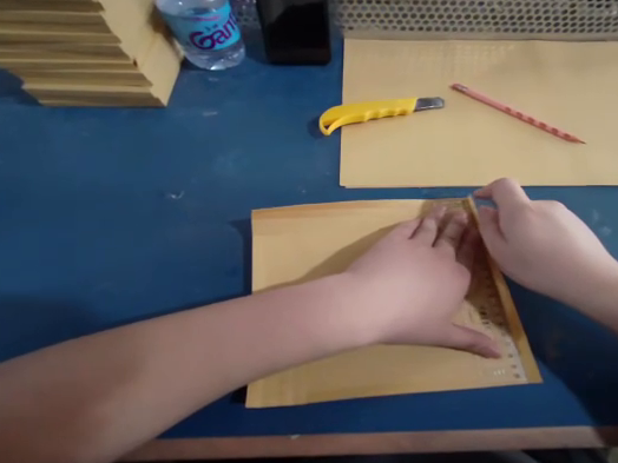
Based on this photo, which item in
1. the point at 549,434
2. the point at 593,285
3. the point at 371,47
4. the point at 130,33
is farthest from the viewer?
the point at 371,47

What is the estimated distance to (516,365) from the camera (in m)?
0.270

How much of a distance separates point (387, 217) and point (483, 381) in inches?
7.35

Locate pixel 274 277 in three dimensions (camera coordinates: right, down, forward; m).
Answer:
(-0.027, 0.050, 0.322)

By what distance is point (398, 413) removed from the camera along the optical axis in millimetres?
270

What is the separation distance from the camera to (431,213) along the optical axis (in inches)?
13.09

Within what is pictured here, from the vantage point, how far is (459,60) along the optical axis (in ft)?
1.480

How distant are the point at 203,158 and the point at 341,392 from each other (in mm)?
319

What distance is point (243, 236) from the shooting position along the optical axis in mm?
355

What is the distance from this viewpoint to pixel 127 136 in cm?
44.5

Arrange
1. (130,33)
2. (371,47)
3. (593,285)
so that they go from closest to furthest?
(593,285) → (130,33) → (371,47)

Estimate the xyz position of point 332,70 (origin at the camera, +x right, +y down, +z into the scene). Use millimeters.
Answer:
(31, -267, 463)

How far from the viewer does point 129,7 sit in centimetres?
38.8

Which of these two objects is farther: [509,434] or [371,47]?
[371,47]

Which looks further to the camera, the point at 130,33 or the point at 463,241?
the point at 130,33

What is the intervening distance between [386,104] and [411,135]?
0.055 m

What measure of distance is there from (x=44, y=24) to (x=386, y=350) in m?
0.481

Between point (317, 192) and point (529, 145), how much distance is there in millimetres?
237

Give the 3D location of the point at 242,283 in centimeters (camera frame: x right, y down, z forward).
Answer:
(-5.5, 5.8, 33.8)

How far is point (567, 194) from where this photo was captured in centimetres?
34.2

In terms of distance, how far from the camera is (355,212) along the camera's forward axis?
0.337m

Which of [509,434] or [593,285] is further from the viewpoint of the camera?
[509,434]

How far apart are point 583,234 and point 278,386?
0.262 metres
